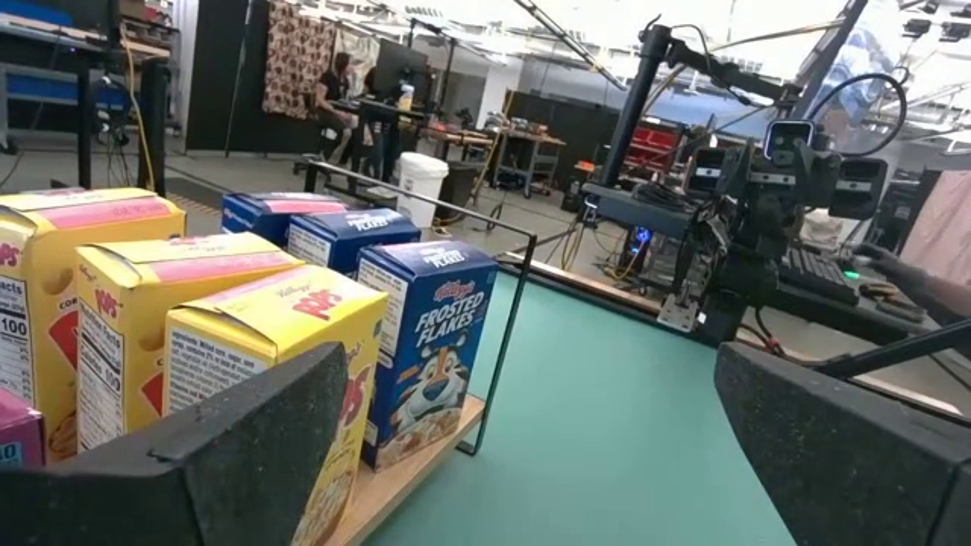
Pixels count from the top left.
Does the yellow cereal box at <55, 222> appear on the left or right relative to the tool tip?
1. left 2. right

1. left

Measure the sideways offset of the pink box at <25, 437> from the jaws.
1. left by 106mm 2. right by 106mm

1. left by 106mm

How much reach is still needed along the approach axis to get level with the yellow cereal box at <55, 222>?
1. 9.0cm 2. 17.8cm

1. 9.0cm

